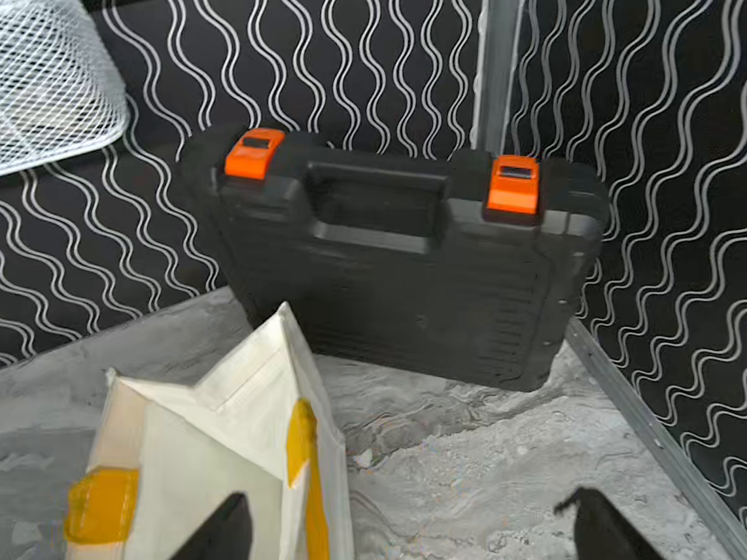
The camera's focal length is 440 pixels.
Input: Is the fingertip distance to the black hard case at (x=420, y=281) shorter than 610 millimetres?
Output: yes
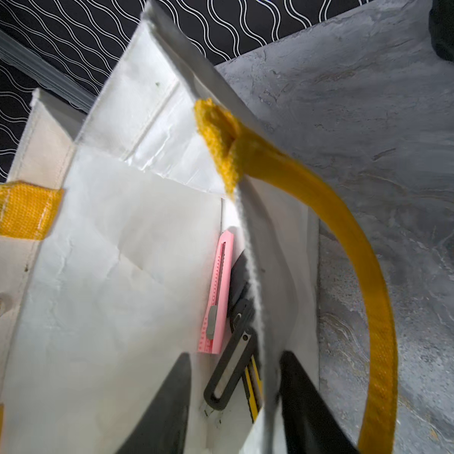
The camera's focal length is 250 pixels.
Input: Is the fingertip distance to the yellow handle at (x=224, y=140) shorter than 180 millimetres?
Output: yes
